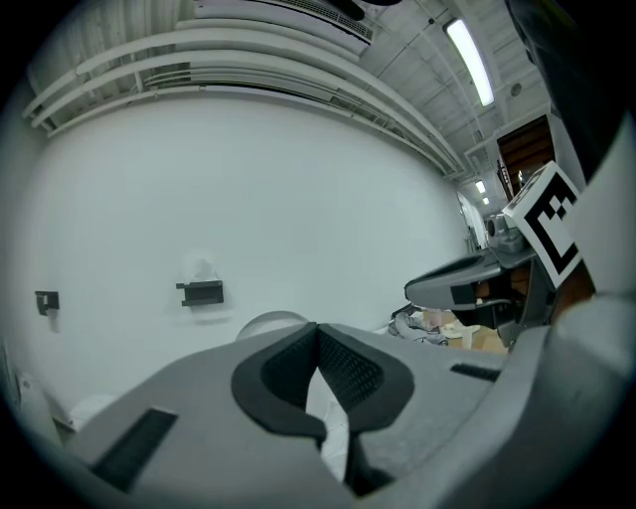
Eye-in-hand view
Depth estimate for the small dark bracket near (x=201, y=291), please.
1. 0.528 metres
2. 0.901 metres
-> 1
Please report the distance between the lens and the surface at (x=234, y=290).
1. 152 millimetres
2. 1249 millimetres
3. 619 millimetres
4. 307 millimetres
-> 3
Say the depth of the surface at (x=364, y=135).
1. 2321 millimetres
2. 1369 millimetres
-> 2
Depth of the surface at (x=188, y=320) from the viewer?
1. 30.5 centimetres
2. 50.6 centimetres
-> 2
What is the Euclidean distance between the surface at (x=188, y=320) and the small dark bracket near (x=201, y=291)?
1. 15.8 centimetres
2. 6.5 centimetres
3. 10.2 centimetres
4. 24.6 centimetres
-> 1
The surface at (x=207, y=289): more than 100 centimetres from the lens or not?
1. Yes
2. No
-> 2
